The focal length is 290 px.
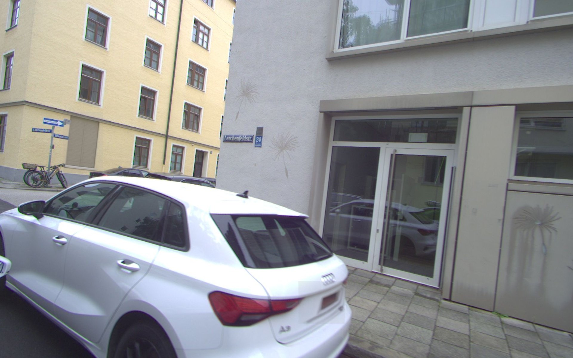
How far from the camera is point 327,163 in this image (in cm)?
598

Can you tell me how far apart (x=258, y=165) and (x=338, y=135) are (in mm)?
1863

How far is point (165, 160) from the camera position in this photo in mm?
21577

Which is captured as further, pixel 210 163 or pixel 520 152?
pixel 210 163

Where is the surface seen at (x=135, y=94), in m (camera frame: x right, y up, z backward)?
(-9.99, 5.82, -19.32)

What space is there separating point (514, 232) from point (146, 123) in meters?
21.1

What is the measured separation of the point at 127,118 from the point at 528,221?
68.4 feet

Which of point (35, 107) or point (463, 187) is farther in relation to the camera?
point (35, 107)

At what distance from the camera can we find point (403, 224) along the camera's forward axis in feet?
25.1

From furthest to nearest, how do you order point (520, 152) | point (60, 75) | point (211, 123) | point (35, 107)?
point (211, 123) → point (60, 75) → point (35, 107) → point (520, 152)

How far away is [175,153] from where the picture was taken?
73.8 feet

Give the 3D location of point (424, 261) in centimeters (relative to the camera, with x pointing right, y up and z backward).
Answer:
(295, -155, -637)

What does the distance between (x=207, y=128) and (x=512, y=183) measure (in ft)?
76.3

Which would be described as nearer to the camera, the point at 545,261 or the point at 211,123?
the point at 545,261

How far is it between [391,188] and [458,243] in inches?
50.9

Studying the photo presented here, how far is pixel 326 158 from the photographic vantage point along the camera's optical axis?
5932 millimetres

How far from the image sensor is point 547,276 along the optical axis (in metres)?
3.82

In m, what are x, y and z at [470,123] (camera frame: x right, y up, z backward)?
(2.73, 0.91, -4.40)

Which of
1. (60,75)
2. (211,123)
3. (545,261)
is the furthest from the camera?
(211,123)

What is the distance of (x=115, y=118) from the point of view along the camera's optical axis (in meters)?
18.4

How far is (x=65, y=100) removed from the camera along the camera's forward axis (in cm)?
1615

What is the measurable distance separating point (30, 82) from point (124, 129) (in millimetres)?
5001

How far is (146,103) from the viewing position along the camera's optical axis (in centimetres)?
2070
